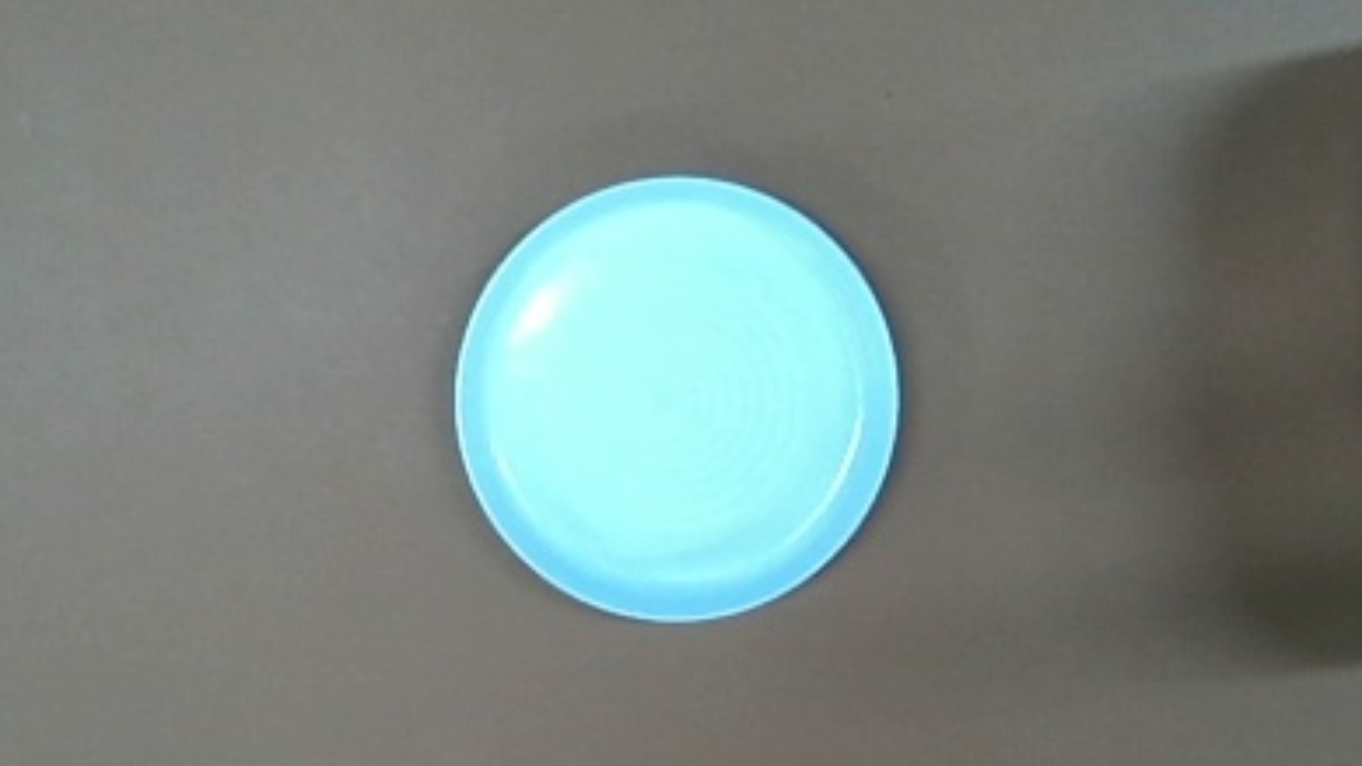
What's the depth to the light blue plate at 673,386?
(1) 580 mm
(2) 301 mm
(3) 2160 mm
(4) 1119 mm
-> (1) 580 mm
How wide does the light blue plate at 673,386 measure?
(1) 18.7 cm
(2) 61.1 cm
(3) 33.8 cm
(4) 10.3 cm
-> (1) 18.7 cm
